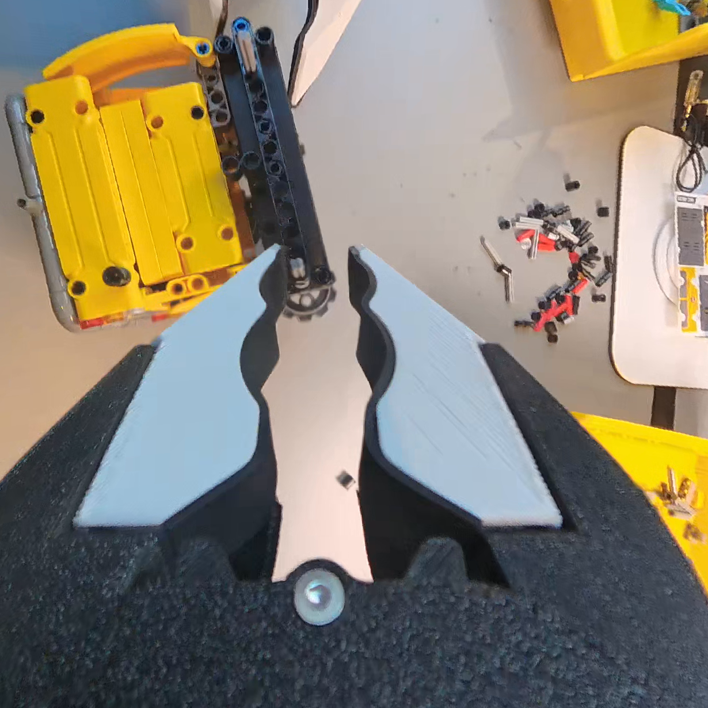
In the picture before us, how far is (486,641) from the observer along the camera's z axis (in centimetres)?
5.4

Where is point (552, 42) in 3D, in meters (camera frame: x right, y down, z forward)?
(0.163, -0.259, 0.362)

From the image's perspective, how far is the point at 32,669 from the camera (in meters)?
0.048

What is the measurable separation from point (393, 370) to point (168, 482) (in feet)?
0.143

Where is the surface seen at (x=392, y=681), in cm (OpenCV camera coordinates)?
(0.3, 3.1, 5.0)

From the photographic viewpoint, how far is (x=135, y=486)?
0.224ft

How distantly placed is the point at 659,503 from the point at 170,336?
0.469 metres

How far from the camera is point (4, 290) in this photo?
0.229 m

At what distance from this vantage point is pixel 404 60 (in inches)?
12.19

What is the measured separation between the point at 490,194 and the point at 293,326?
18.6 centimetres

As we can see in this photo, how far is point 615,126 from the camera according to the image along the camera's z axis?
15.61 inches

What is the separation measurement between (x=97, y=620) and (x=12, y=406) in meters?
0.239

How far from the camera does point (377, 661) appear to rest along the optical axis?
0.168ft

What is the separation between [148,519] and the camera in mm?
65

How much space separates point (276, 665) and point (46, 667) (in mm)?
23

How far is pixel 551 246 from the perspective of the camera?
37.3cm

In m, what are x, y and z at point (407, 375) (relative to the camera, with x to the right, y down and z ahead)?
(0.010, 0.003, 0.089)
